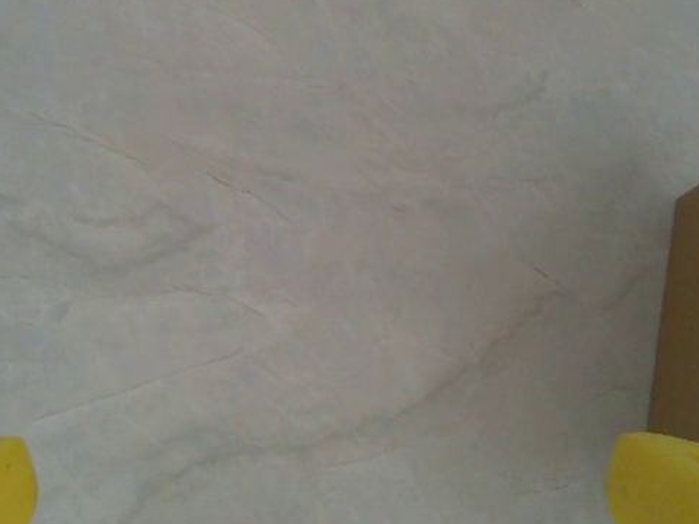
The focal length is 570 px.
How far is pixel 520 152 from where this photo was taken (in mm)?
358

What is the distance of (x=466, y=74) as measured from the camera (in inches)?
14.43

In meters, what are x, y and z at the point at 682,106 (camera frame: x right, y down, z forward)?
(0.226, -0.106, 0.397)

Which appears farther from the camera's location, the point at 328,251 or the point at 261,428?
the point at 328,251

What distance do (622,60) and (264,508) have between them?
0.365m

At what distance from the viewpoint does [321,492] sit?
10.89 inches

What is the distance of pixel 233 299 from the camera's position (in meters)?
0.294

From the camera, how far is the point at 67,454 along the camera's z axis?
256mm

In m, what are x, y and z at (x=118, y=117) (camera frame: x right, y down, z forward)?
(-0.128, -0.080, 0.308)

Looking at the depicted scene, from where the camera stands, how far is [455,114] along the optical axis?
14.00 inches

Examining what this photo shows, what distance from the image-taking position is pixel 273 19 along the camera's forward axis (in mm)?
347

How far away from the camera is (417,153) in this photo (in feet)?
1.121

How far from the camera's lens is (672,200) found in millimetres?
373

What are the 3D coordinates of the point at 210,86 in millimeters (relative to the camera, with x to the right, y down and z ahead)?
(-81, -102, 325)

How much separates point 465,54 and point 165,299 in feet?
0.797

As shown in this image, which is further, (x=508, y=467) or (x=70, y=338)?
(x=508, y=467)

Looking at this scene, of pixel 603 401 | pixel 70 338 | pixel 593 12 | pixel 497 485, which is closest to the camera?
pixel 70 338

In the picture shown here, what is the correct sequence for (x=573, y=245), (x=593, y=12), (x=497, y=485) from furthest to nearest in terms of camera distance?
(x=593, y=12)
(x=573, y=245)
(x=497, y=485)

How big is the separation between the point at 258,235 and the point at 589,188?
20.7 centimetres

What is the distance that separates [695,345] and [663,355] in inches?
1.38

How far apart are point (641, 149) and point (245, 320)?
0.278 m

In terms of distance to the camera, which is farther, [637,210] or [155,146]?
[637,210]

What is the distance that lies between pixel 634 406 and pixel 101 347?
0.939 ft
